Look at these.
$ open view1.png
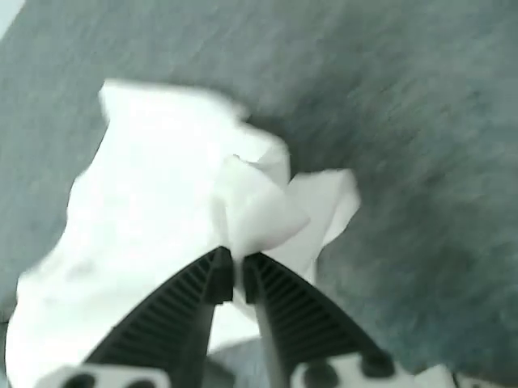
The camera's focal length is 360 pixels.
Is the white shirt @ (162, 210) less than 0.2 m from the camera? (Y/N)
N
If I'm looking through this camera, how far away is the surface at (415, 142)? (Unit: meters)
0.244 m
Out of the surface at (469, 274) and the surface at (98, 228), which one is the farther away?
the surface at (98, 228)
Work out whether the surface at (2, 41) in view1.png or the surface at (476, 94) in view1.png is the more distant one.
the surface at (2, 41) in view1.png
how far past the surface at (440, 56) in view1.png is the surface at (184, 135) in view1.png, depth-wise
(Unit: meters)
0.067 m
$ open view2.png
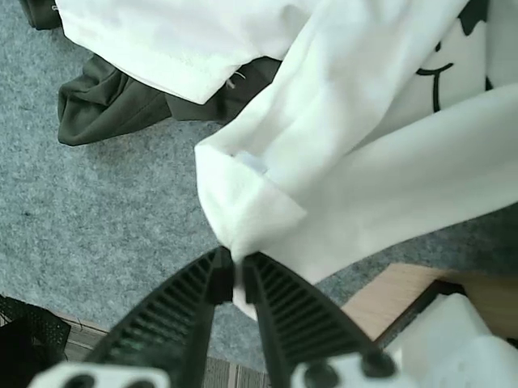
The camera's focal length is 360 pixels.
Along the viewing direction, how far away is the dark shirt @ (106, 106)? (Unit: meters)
0.227 m
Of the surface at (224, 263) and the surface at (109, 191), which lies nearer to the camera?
the surface at (224, 263)
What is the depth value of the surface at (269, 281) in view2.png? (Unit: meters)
0.111 m
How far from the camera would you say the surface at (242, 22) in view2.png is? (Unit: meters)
0.183 m
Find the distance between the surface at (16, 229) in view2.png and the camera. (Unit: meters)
0.291 m
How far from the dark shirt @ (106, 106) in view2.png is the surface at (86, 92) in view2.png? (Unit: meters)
0.013 m
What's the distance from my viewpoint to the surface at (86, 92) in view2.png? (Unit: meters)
0.224 m
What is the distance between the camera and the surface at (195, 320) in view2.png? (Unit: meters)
0.093 m
